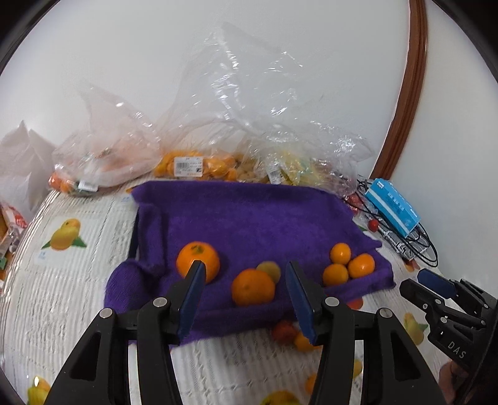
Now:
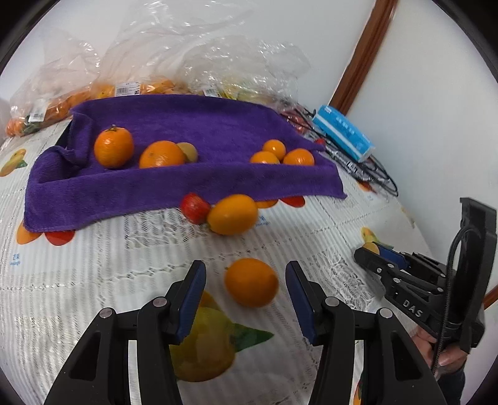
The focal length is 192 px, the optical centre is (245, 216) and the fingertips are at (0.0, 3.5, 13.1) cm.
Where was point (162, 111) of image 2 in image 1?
[230, 201]
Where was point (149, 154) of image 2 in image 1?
[243, 288]
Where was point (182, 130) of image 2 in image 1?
[254, 229]
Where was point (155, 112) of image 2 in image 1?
[223, 202]
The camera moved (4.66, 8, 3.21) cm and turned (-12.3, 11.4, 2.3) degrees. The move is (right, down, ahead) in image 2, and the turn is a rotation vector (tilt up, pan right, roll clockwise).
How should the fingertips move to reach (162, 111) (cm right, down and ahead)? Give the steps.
Match in image 1: (230, 201)
Lens distortion: too large to triangulate
Depth by eye ≈ 25.0 cm
Right of the camera ≈ -13.2 cm
Down from the camera ≈ -16.5 cm
Offset = (right, down, depth) - fingertips = (-13.2, -16.5, 25.0) - (0.0, 3.5, 13.1) = (-13.2, -20.0, 11.9) cm
Would closing now pinch that exact spot? no
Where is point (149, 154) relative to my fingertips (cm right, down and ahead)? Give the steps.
Match in image 1: (243, 288)
Lens distortion: too large to triangulate
Depth by eye ≈ 14.1 cm
Right of the camera ≈ -8.1 cm
Down from the camera ≈ -5.2 cm
Offset = (right, down, depth) - fingertips = (-8.1, -5.2, 14.1) - (0.0, 3.5, 13.1) = (-8.1, -8.7, 1.0) cm
Would closing now pinch that exact spot? no
